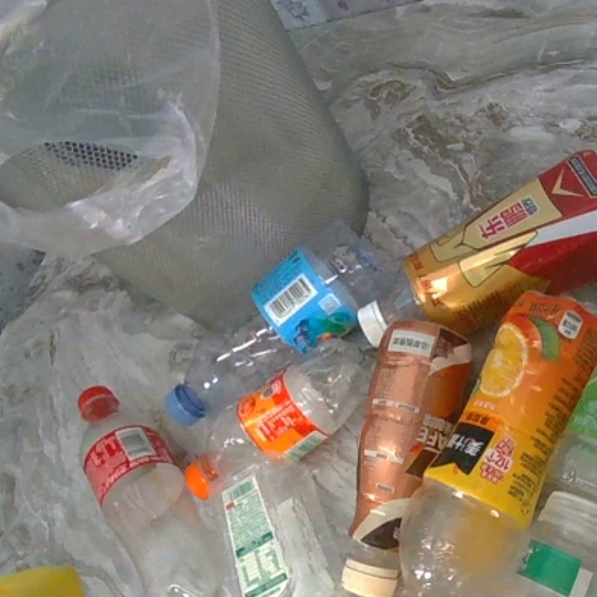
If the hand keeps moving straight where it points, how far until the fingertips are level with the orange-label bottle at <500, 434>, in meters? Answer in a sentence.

The orange-label bottle at <500, 434> lies ahead of the gripper tips, along the gripper axis, by 0.198 meters.

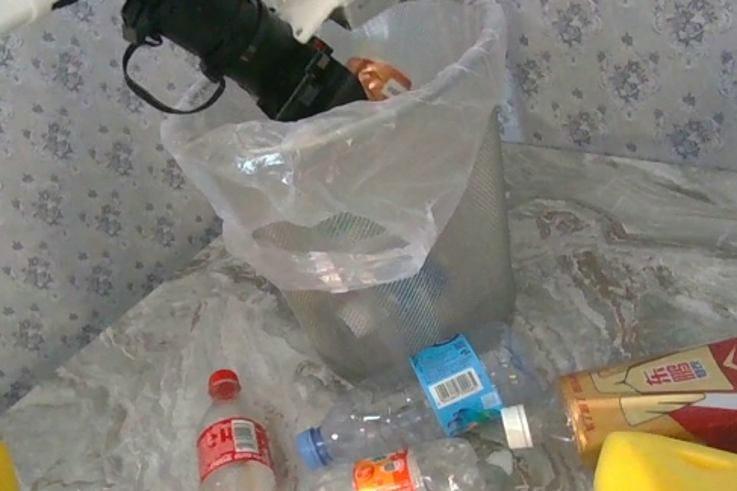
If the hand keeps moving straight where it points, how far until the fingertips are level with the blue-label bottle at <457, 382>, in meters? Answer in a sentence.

The blue-label bottle at <457, 382> lies ahead of the gripper tips, along the gripper axis, by 0.288 meters.

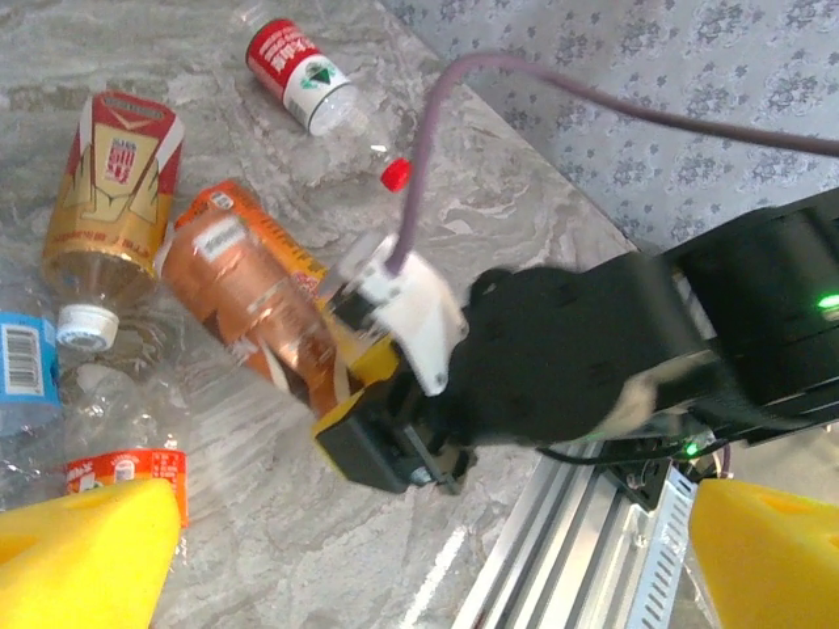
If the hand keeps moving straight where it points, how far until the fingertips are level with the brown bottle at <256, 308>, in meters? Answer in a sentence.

The brown bottle at <256, 308> lies ahead of the gripper tips, along the gripper axis, by 0.180 meters.

